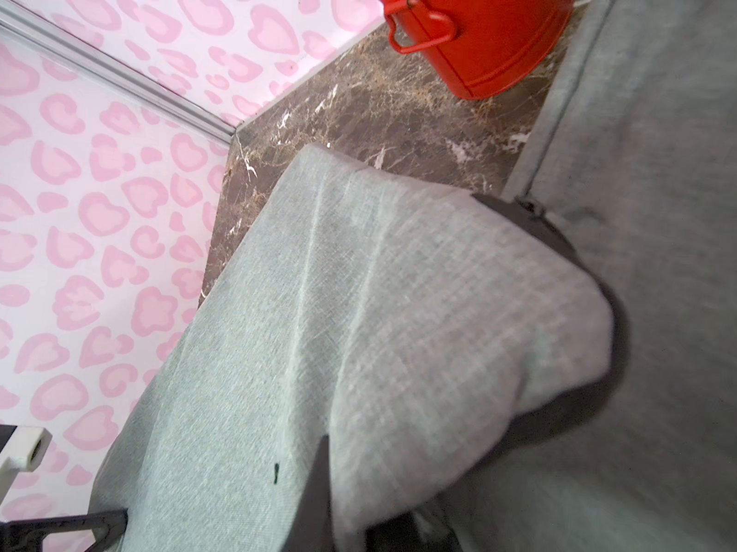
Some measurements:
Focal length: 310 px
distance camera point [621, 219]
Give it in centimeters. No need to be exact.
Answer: approx. 12 cm
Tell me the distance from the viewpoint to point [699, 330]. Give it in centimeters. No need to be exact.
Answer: approx. 11 cm
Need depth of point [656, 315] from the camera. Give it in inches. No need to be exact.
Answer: approx. 4 in
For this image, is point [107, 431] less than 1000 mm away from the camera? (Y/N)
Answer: Y
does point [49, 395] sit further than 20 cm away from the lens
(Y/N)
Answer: Y
